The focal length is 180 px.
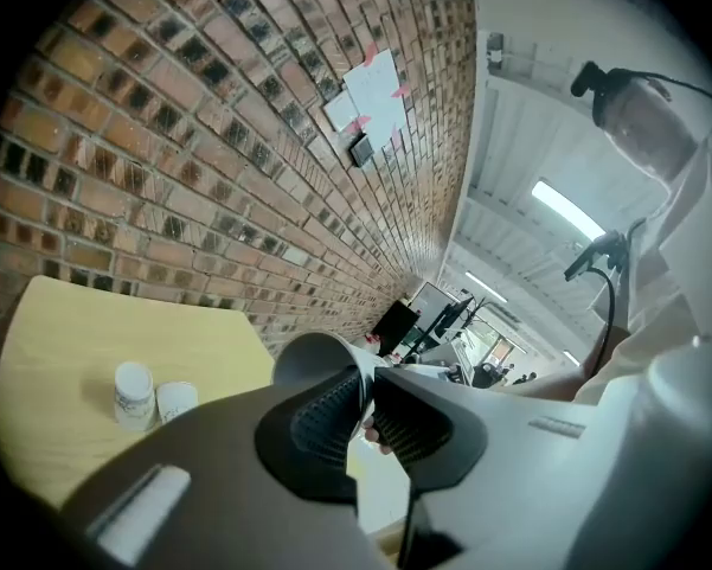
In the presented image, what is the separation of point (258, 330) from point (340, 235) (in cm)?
53.8

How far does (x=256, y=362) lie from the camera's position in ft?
1.412

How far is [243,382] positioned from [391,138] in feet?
2.979

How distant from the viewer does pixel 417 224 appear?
1.317 metres

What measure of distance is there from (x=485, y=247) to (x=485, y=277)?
3.029ft

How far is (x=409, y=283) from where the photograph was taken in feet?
8.169

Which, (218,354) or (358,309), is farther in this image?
(358,309)

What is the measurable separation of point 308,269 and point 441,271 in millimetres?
4431

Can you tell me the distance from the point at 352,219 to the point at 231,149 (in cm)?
51.6

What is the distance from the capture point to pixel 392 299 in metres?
2.287

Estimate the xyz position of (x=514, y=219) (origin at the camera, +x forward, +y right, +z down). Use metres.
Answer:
(1.747, 2.041, -0.836)

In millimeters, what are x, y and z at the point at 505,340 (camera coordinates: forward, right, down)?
(3633, 3782, 1453)

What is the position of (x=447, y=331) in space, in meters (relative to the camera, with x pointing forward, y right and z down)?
(2.063, 1.143, 0.589)

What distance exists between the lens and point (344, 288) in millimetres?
1073

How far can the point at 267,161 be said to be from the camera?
35.2 centimetres

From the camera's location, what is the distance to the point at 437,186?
45.45 inches

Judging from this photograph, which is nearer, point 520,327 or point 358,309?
point 358,309

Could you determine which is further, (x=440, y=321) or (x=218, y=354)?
(x=440, y=321)

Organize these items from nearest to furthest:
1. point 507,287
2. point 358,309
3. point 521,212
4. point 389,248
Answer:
point 389,248
point 358,309
point 521,212
point 507,287

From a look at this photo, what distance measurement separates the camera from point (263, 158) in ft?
1.116

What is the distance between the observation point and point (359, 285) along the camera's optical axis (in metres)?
1.215

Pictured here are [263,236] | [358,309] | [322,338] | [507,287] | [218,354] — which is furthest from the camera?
[507,287]

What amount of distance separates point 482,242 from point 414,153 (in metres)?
3.168
